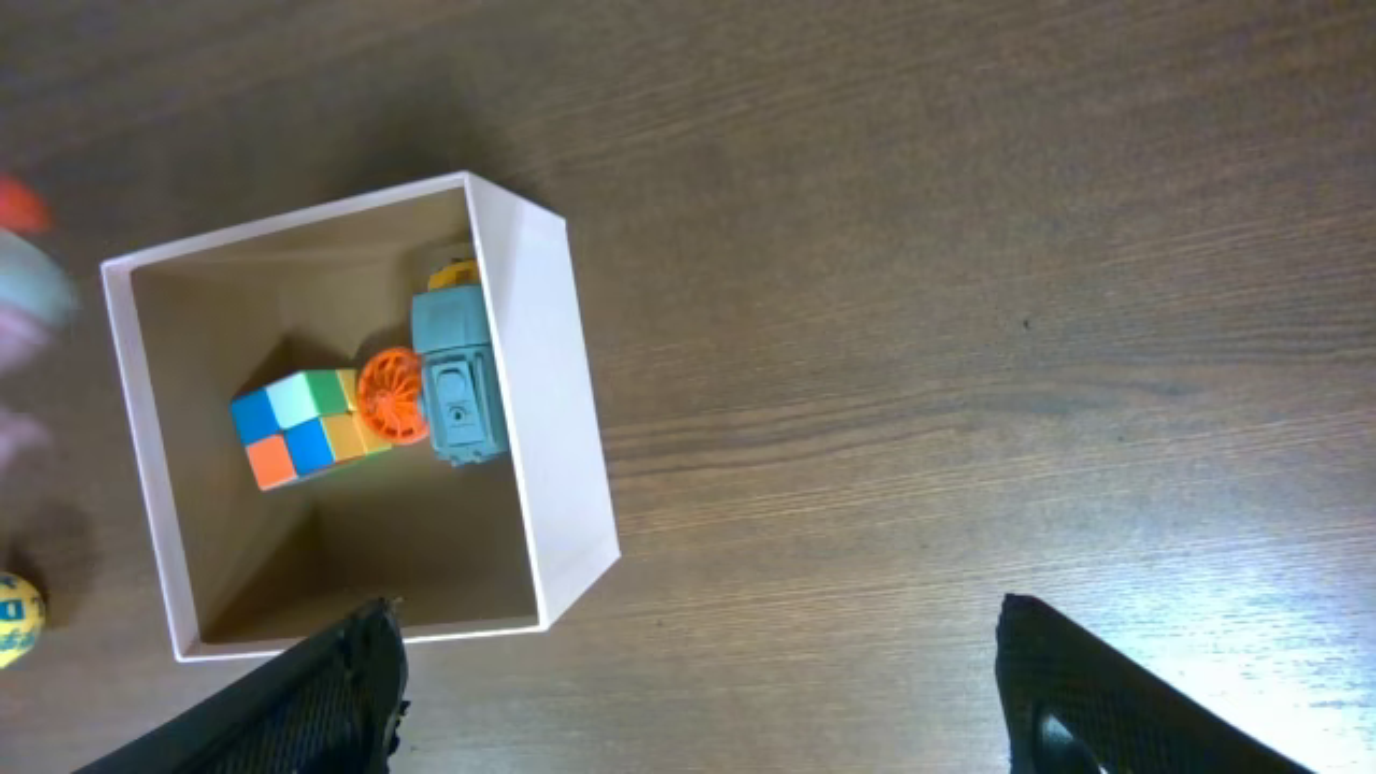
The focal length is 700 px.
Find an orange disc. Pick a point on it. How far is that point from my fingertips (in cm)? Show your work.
Where the fingertips would meet: at (680, 641), depth ≈ 9.5 cm
Orange disc: at (390, 379), depth ≈ 36.8 cm
Ahead = object depth - fingertip depth = 36.8 - 9.5 = 27.3 cm
Right of the fingertips ≈ -15.4 cm
Down from the fingertips ≈ -3.8 cm
Total distance = sqrt(ahead^2 + right^2 + down^2) = sqrt(27.3^2 + (-15.4)^2 + (-3.8)^2) = 31.6 cm
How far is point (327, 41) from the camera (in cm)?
40.0
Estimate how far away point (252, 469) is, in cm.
37.1
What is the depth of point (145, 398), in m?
0.32
